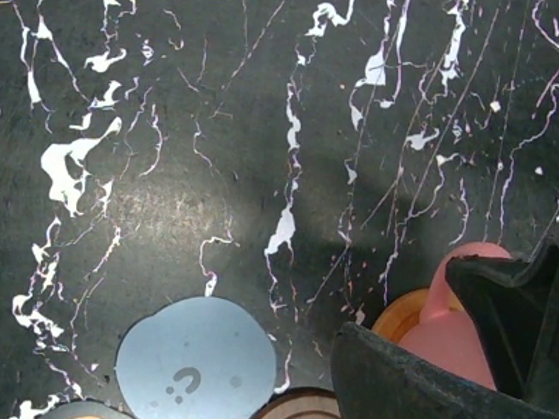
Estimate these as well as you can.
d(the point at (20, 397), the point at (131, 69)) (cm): 18.7
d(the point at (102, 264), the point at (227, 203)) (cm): 7.8
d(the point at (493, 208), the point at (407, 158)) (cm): 6.4
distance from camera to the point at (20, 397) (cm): 29.9
